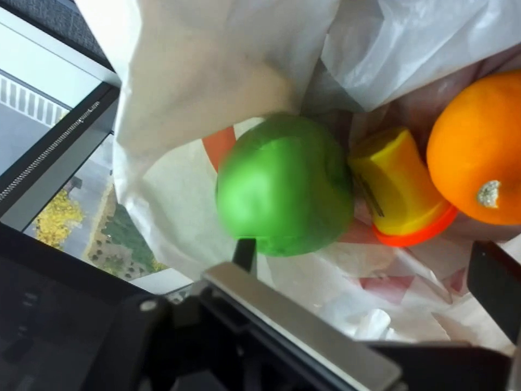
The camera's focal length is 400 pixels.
Operator: To get the orange near (518,146) over to the shiny green apple, would it have to go right or left in the image?
Robot: left
Operator: Looking at the gripper camera image, is the shiny green apple wider than 4 centimeters? Answer yes or no.
Robot: yes
Operator: I'm trying to figure out the layout here. Is the orange near (518,146) on the left or the right of the white-and-red plastic bag near (211,81) in the photo?
Robot: right
Operator: Considering only the vertical axis of the image, is the white-and-red plastic bag near (211,81) down or up from the shiny green apple?
Robot: up
Operator: with the white-and-red plastic bag near (211,81) as reference, is the orange near (518,146) up or down in the image
Robot: down
